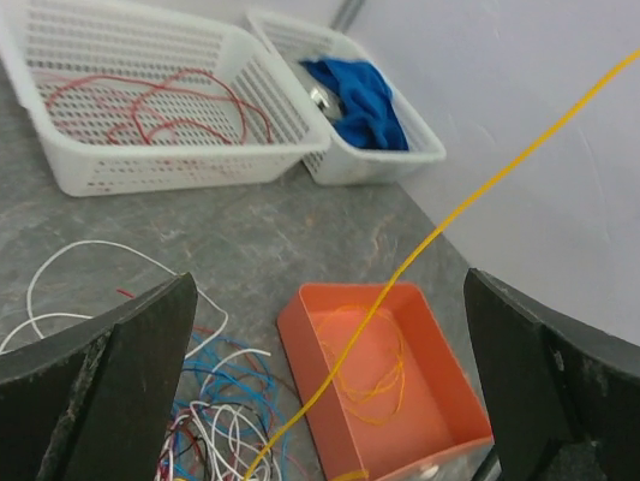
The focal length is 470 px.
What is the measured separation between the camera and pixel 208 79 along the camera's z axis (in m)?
0.713

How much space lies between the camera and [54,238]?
45.2 centimetres

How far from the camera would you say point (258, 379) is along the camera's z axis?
18.40 inches

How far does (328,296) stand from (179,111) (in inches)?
13.43

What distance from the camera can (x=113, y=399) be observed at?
9.6 centimetres

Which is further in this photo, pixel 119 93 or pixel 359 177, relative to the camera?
pixel 359 177

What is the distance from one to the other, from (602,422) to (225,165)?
505 millimetres

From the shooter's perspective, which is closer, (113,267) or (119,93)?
(113,267)

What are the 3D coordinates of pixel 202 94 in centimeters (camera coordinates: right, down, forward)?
(-17.7, -21.9, 70.4)

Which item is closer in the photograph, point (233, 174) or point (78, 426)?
point (78, 426)

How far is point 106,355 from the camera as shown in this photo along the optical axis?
3.67 inches

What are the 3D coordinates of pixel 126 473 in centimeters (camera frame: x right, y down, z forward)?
(-4.1, 5.0, 10.3)

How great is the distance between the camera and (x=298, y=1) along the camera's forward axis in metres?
0.813

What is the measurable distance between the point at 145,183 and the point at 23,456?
0.477 m

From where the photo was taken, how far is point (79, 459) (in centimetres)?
8.5

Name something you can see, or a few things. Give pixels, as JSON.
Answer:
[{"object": "taut yellow cable", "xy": [460, 206]}]

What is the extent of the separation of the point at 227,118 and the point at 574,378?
0.682 metres

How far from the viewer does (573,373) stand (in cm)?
8.1
